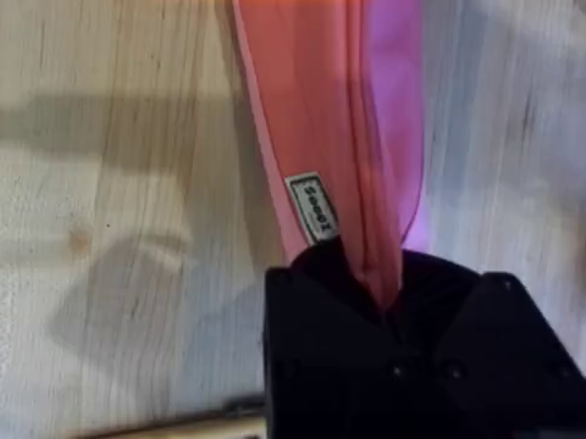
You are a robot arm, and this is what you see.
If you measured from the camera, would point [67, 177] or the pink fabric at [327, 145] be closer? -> the pink fabric at [327, 145]
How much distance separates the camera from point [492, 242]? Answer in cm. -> 28.4 centimetres
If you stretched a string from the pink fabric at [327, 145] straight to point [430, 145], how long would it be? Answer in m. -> 0.116 metres
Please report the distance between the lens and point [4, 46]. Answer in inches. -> 7.8 inches
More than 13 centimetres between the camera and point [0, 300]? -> yes
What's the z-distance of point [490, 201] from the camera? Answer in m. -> 0.282 metres
